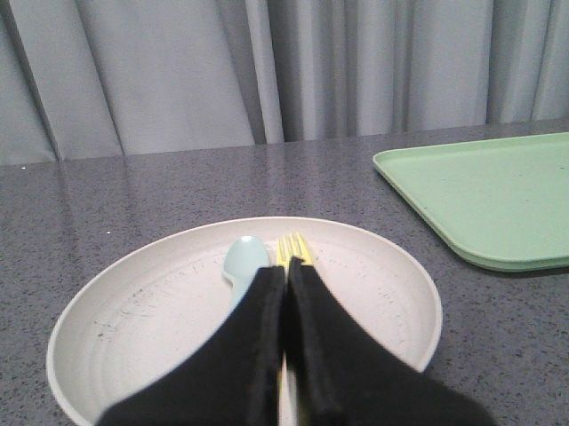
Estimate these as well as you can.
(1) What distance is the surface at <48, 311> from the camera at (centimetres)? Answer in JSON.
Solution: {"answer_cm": 28.7}
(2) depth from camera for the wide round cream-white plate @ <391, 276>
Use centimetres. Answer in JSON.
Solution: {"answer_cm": 27.0}
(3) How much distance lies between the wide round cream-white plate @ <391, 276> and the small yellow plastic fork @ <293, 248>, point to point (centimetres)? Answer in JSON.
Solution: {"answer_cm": 7.5}
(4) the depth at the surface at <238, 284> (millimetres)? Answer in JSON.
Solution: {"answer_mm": 280}
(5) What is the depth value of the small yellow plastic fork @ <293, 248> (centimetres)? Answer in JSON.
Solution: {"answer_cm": 31.4}
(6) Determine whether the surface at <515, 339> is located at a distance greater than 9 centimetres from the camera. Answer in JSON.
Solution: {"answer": true}
